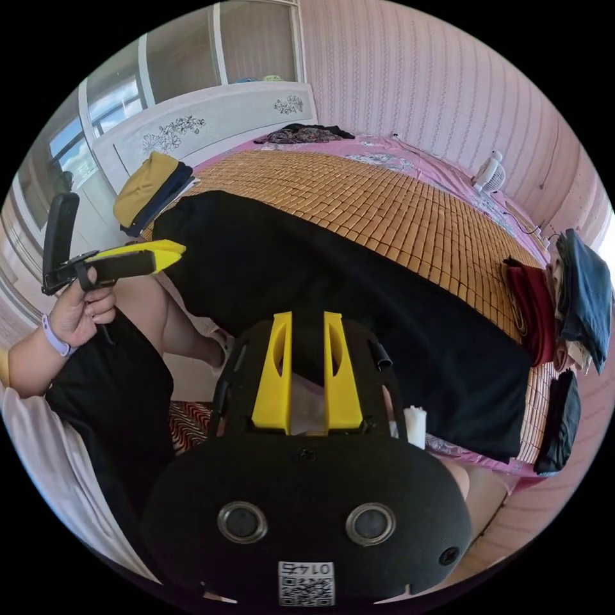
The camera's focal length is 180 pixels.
Depth-wise, of the surface at [390, 455] and the surface at [450, 433], the nearer is the surface at [390, 455].
Looking at the surface at [410, 346] and the surface at [273, 167], the camera sits closer to the surface at [410, 346].
Seen from the camera, the surface at [193, 223] lies at a depth of 392 mm.
From where the picture was taken, the surface at [313, 234] is about 369 mm away.
The camera sees the surface at [336, 243] at a depth of 361 mm.
